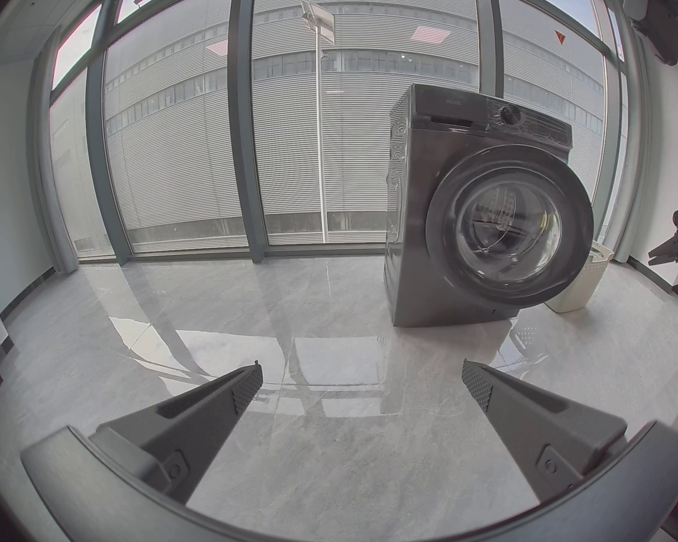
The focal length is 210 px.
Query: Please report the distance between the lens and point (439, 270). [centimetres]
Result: 61.3
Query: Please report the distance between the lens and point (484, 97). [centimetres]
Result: 37.8
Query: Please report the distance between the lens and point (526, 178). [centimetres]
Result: 47.5
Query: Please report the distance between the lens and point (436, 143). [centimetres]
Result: 46.2
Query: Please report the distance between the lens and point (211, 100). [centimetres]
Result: 95.8
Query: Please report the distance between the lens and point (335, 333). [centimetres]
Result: 83.1
